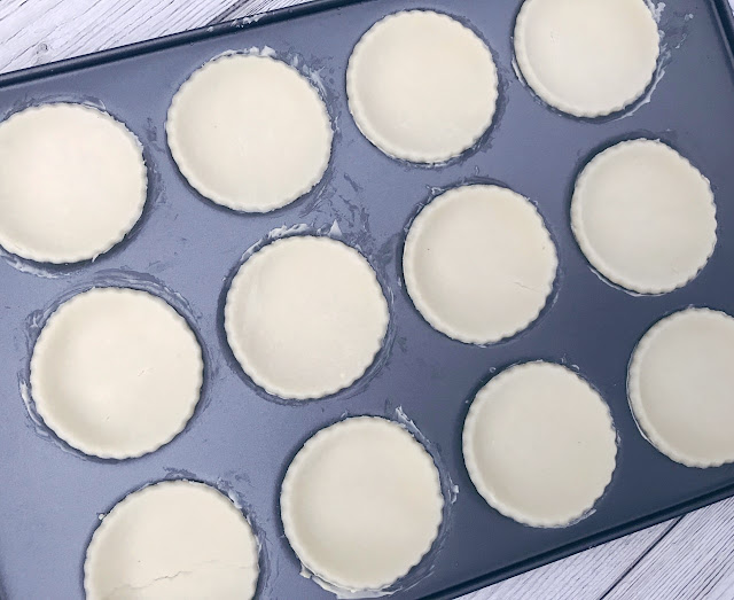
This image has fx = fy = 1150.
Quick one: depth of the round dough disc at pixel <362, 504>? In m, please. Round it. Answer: roughly 0.47 metres
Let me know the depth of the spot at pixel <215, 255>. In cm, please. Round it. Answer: roughly 47 centimetres
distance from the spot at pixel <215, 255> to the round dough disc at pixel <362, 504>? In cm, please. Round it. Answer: roughly 12 centimetres
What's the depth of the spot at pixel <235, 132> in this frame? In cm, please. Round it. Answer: roughly 48 centimetres
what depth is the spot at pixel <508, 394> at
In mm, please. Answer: roughly 480 millimetres
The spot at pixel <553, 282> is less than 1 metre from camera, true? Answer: yes
